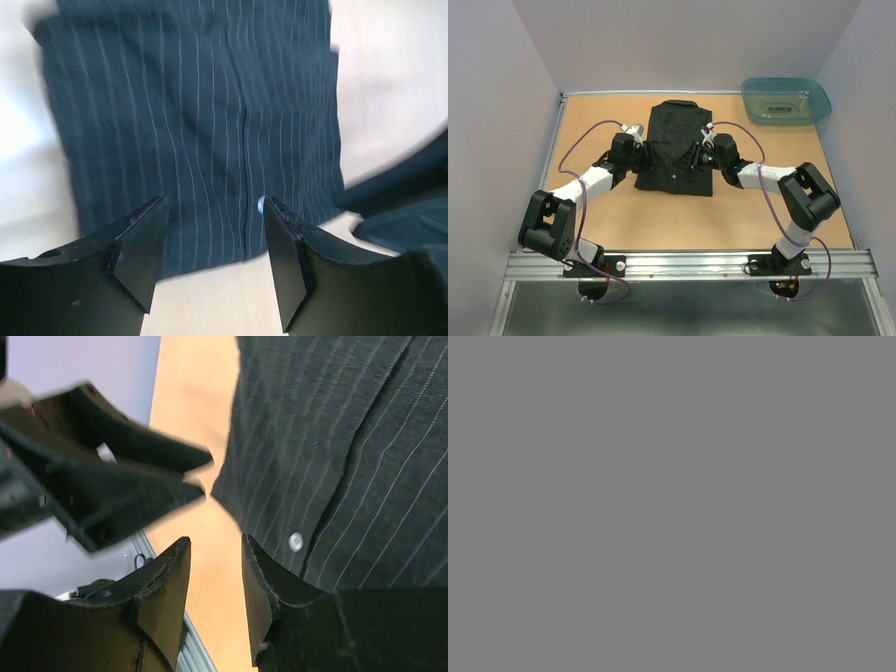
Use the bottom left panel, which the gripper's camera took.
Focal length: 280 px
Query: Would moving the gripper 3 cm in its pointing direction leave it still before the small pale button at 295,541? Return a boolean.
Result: True
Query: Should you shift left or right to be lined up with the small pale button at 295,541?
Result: right
